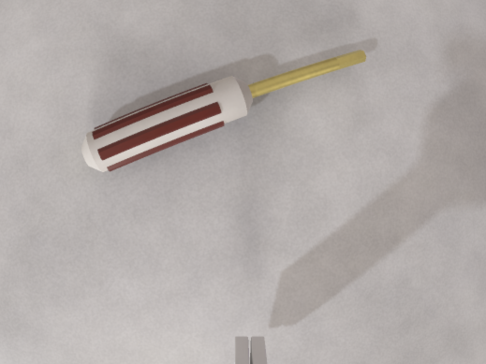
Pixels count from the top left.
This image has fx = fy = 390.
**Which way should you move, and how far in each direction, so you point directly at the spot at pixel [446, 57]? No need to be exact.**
3 in right, then 3 in up.

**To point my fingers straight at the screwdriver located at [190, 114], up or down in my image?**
Up.

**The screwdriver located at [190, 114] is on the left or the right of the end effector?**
Left.

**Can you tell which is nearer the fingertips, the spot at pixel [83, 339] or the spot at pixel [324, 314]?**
The spot at pixel [324, 314].

